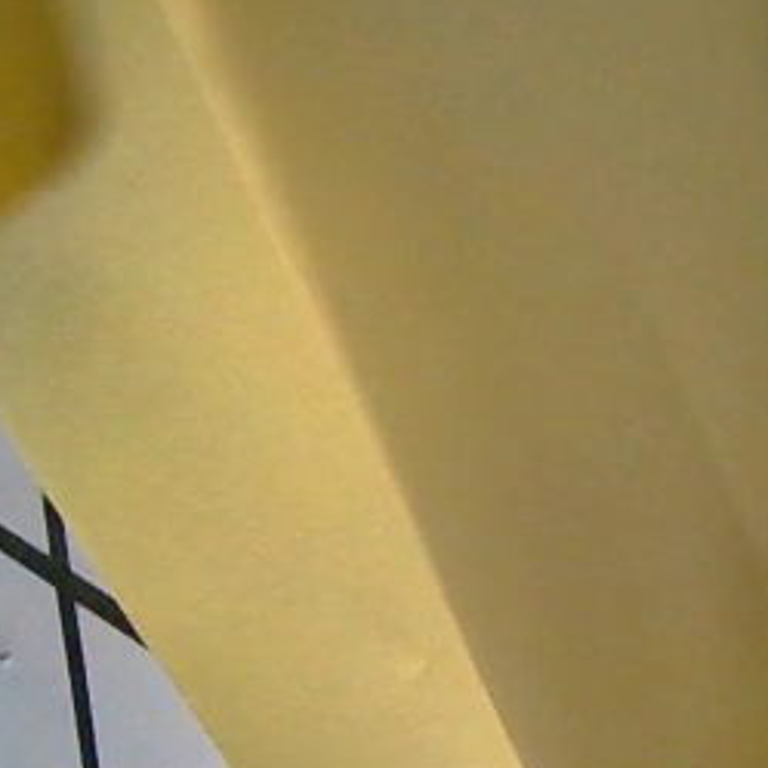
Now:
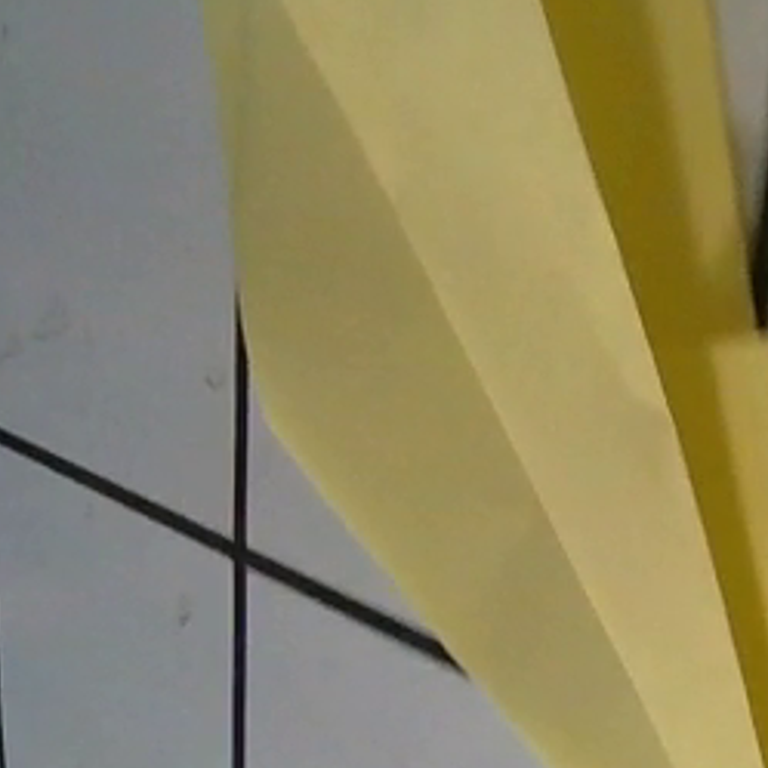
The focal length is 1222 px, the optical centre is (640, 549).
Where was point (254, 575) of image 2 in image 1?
[83, 611]
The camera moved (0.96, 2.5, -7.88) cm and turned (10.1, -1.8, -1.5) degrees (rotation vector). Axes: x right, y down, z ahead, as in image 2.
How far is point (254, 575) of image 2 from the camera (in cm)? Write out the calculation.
In image 1: (83, 611)
Lens distortion: small
Without the rotation = (83, 611) rotated by (-10.1, 1.8, 1.5) degrees = (112, 814)
Disparity in y = 814 - 575 = 239 px
Pixels from centre = 814 - 549 = 265 px
Depth = (focal length × move down - pixels from centre × move ahead) / disparity = (1222 × 2.5 - 265 × (-7.88)) / 239 = (3055 - (-2088.2)) / 239 = 5143.2 / 239 = 21.5 cm
